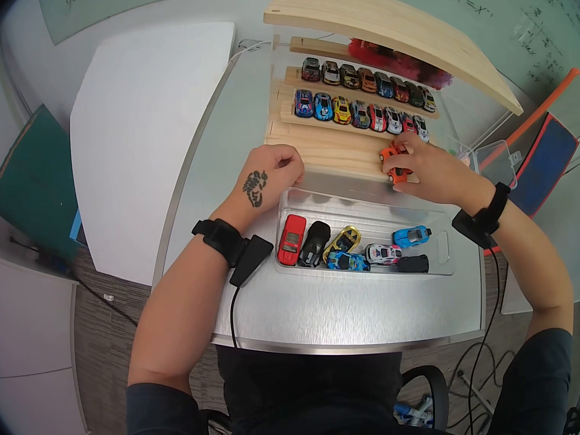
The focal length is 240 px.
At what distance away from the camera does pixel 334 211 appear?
0.357 m

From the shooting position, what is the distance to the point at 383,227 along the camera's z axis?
1.181ft

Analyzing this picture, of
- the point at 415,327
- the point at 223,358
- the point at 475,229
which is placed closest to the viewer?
the point at 475,229

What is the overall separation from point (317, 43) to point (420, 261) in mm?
400

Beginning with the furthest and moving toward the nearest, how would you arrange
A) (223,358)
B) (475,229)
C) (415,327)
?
(223,358) > (415,327) > (475,229)

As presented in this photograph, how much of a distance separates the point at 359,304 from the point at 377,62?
1.270ft

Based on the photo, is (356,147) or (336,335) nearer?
(336,335)

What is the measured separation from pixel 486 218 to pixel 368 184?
0.679ft

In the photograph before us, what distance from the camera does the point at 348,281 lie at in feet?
1.062

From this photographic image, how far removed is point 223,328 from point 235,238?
126 mm

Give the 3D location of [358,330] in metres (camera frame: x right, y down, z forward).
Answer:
(0.098, 0.163, 0.302)

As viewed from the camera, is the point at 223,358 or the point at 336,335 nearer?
the point at 336,335

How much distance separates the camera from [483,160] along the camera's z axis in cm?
72.1

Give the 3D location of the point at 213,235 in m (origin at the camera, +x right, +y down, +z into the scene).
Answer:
(-0.089, 0.020, 0.264)

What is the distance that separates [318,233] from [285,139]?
0.173 meters

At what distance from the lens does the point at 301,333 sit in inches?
11.58

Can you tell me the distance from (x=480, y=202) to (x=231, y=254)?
0.326m

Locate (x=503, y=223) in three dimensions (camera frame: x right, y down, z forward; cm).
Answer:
(26.9, 0.7, 20.5)

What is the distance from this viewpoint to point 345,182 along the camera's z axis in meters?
0.373

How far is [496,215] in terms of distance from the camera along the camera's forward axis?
0.695 feet

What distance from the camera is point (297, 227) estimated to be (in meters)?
0.321

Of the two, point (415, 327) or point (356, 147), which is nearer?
point (415, 327)

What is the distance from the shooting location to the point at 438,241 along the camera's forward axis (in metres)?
0.327
